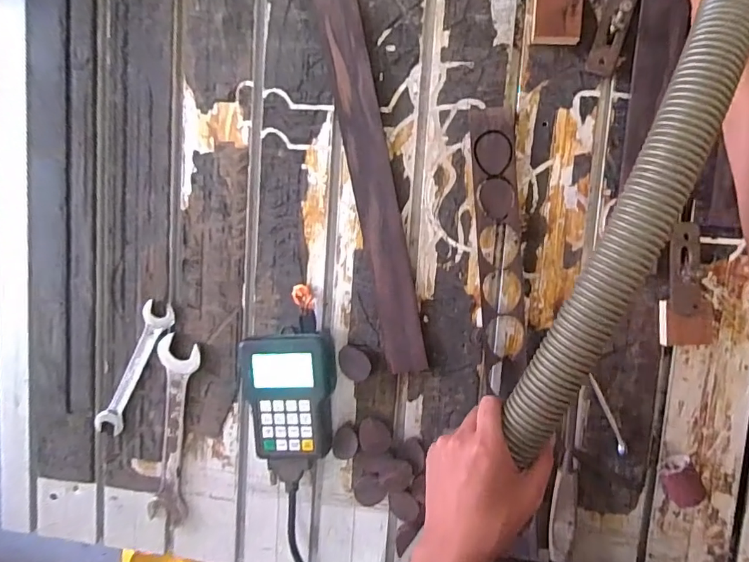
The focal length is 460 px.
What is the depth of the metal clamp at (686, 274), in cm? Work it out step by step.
Edge pixels: (686, 221), (686, 316)
Real size across the line of sight ≈ 10.2 cm
Apparent size = 316 - 221 = 95 px
Distance = focal length · real size / apparent size = 460 · 10.2 / 95 = 49.4 cm
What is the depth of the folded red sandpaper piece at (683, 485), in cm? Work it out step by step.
Edge pixels: (672, 455), (691, 507)
Real size across the line of sight ≈ 6.2 cm
Apparent size = √((691 - 672)² + (507 - 455)²) = 55 px
Distance = focal length · real size / apparent size = 460 · 6.2 / 55 = 51.9 cm
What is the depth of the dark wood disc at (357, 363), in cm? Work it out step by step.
Edge pixels: (355, 345), (355, 383)
Real size across the line of sight ≈ 4.4 cm
Apparent size = 383 - 345 = 38 px
Distance = focal length · real size / apparent size = 460 · 4.4 / 38 = 53.3 cm
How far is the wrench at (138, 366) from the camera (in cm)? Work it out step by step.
Edge pixels: (169, 302), (112, 435)
Real size across the line of sight ≈ 18.5 cm
Apparent size = √((169 - 112)² + (435 - 302)²) = 145 px
Distance = focal length · real size / apparent size = 460 · 18.5 / 145 = 58.7 cm
